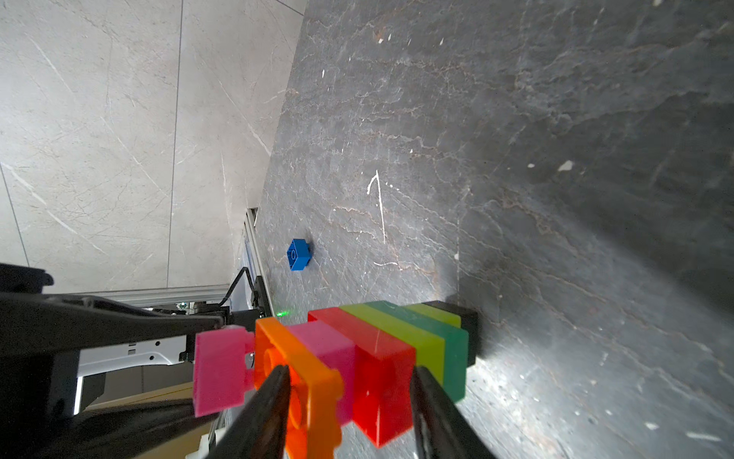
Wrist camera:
The real-world distance between the point at 158,163 and the point at 615,245 is approximately 709mm.
The real-world distance between the point at 331,377 and the point at 452,306 is approximately 115mm.
The real-world distance between the point at 558,198 and the point at 395,232 is approximately 122mm.
Along the camera's viewing axis, the point at 615,245 is 117mm out.
The nearer to the camera, of the point at 558,198 and the point at 158,163, is the point at 558,198.
